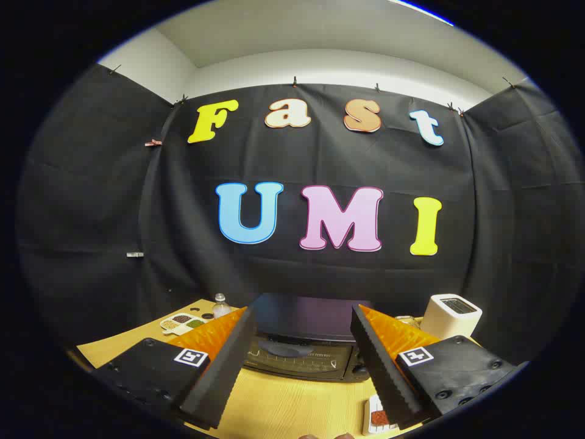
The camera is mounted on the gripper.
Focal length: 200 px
Q: Give me the depth of pixel (437,229). Roughly is fine.
A: 30 inches
Q: Along the viewing direction, how far away is the white pop-up toaster near (452,315)? Roughly is fine.
A: 13 inches
Q: How far does the black toaster oven near (306,342) lie from the point of view of this shot? Roughly is fine.
A: 12 inches
Q: How far from the camera would you say pixel (241,230) is? Roughly is fine.
A: 34 inches
Q: Depth reading at pixel (337,153)? Roughly is fine.
A: 33 inches
Q: Camera distance of pixel (337,293)? Roughly is fine.
A: 31 inches
Q: Find the depth of pixel (276,284). Roughly is fine.
A: 33 inches
